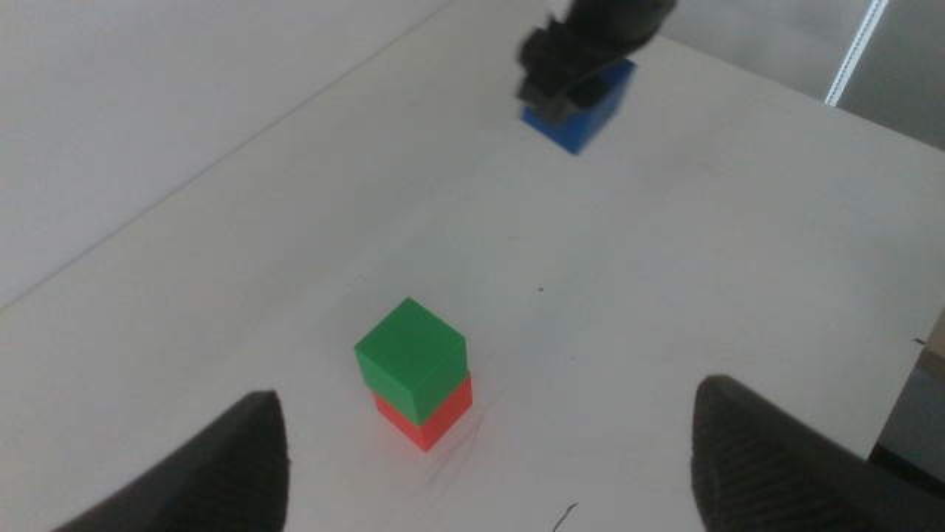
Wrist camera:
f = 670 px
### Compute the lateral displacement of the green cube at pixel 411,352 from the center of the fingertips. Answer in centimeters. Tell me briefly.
It comes to 4.2 cm to the left.

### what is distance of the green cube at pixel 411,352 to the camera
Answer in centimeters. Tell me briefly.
It's about 41.5 cm away.

